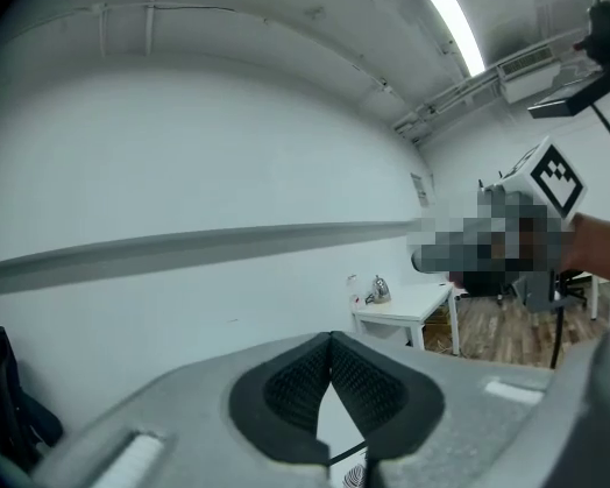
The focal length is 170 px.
<question>Verify: point (354, 284) has smaller depth from the camera than point (440, 129). Yes or no?</question>
<answer>yes</answer>
<question>Find the depth of point (446, 192). Reply in plain English.</question>
<answer>2.51 m or so.</answer>
<question>Estimate how far point (354, 284) lies from point (205, 275) in the physical scene. Reply in plain English.</question>
<answer>About 1.07 m, straight-line.</answer>
